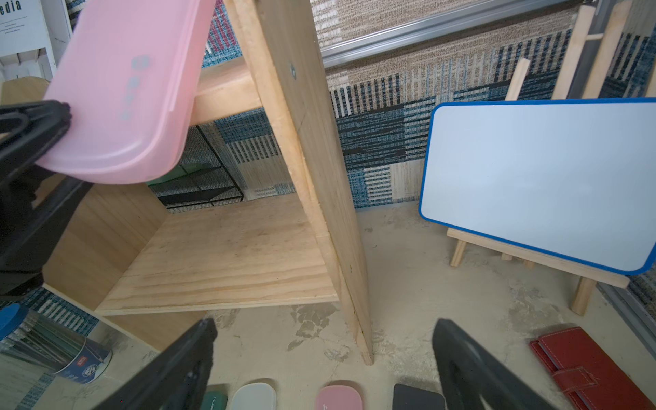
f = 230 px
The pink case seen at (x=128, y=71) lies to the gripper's left.
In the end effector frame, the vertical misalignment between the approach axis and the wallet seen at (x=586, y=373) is 23.8 centimetres down.
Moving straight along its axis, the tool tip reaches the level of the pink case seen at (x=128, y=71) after 8.7 centimetres.
